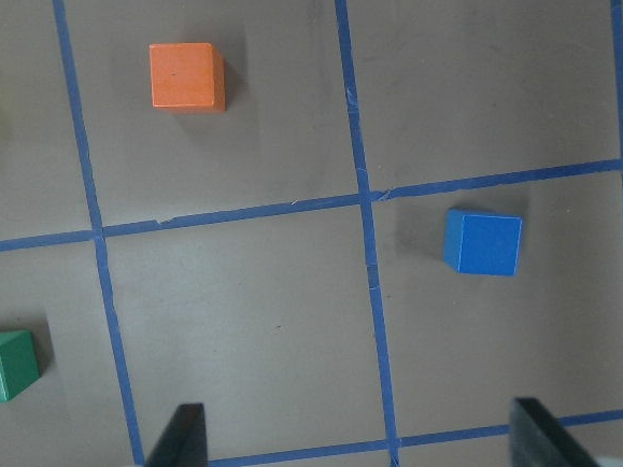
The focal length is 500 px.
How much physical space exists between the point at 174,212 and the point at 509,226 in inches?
11.29

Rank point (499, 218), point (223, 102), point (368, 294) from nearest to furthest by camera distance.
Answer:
1. point (499, 218)
2. point (223, 102)
3. point (368, 294)

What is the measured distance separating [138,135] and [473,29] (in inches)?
12.04

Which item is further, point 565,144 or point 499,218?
point 565,144

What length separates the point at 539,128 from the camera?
437mm

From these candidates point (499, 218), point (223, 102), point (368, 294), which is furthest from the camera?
point (368, 294)

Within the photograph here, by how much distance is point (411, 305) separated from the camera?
0.460 m

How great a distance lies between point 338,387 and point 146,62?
34.0 cm

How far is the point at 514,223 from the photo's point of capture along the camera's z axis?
15.67 inches

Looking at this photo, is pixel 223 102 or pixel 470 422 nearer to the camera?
pixel 223 102

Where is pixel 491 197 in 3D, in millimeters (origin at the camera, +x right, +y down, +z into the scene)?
(161, -32, 446)

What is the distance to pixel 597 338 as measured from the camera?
46.2 centimetres

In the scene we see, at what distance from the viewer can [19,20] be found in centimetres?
43.2

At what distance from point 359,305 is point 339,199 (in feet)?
0.325

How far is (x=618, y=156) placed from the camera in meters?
0.439

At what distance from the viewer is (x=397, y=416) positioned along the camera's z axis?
0.475m

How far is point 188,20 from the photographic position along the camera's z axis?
0.430m

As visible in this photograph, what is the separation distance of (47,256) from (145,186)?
0.112 metres

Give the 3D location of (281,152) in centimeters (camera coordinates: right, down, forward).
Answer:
(-2.7, -7.2, 44.4)

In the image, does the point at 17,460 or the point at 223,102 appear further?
the point at 17,460

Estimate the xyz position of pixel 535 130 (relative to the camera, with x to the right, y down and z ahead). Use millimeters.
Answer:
(197, -90, 437)

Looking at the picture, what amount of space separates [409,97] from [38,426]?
1.522ft

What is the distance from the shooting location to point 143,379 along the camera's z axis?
47.4 cm
